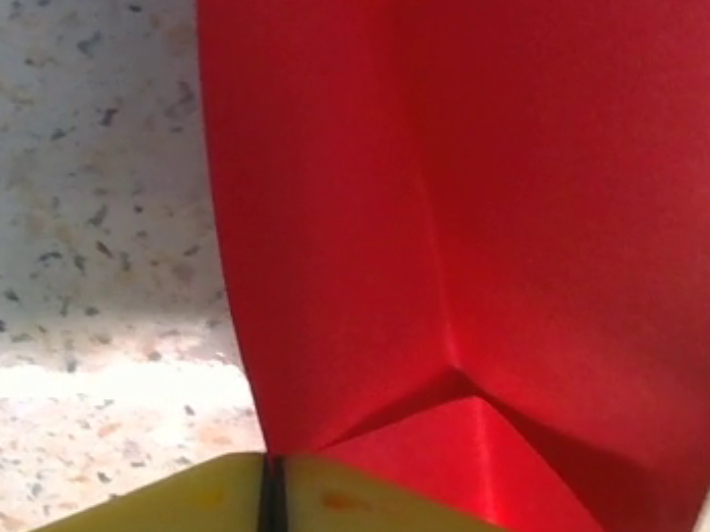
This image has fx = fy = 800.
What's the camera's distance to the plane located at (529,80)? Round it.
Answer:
Approx. 11 cm.
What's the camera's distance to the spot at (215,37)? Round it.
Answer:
Approx. 10 cm.
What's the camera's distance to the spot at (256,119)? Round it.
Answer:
Approx. 10 cm.
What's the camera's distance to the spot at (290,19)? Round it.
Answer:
Approx. 10 cm.
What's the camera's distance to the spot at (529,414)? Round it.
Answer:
Approx. 13 cm.
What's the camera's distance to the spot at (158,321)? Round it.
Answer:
Approx. 12 cm.
